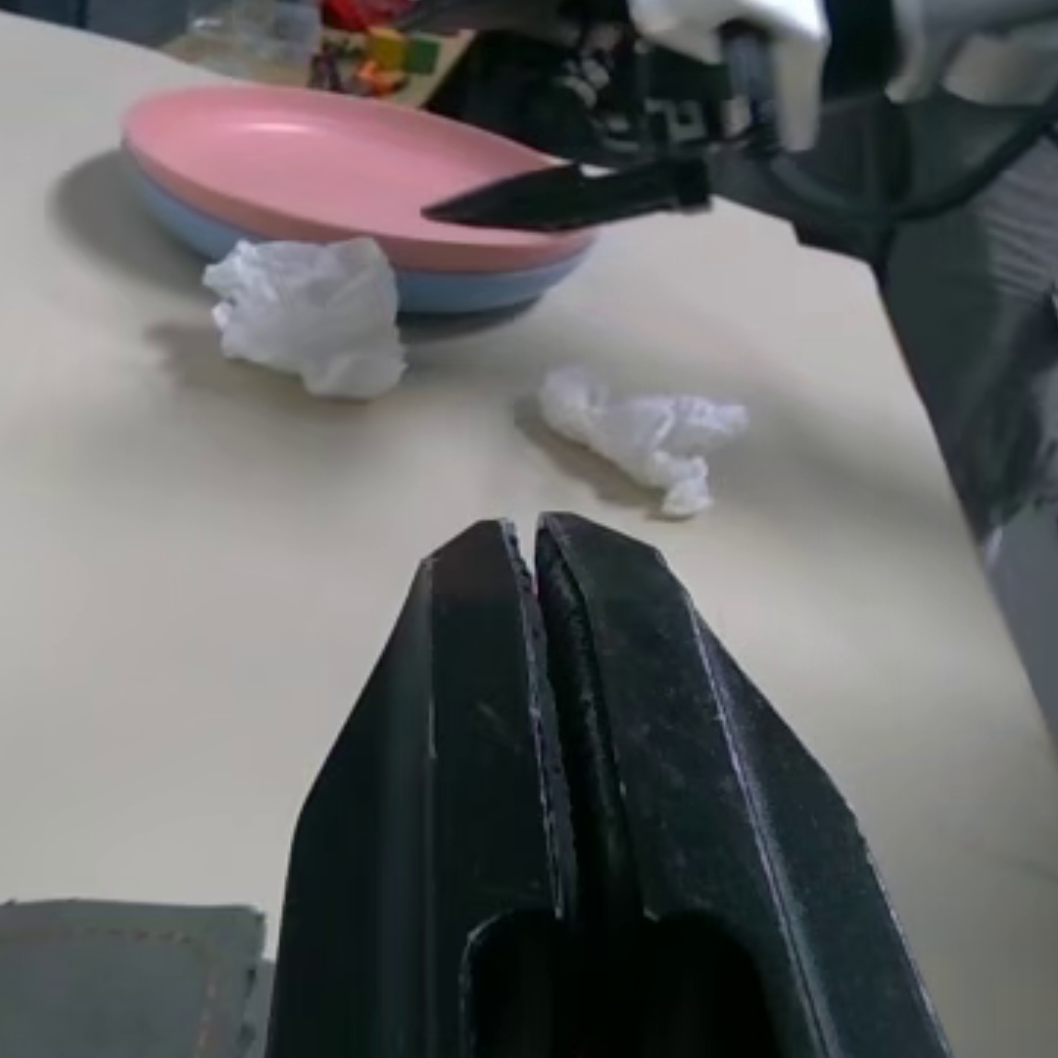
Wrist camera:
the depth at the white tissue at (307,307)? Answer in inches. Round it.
14 inches.
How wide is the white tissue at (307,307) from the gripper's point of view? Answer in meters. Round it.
0.06 meters.
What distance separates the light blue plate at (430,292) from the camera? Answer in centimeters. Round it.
41 centimeters.
